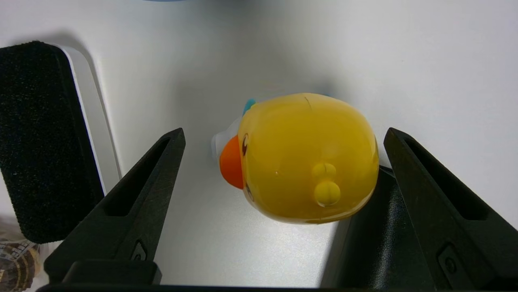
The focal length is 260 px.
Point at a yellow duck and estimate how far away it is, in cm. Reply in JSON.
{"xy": [307, 158], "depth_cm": 8.0}
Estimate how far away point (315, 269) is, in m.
0.209
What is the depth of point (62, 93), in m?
0.161
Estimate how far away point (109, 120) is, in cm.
19.4
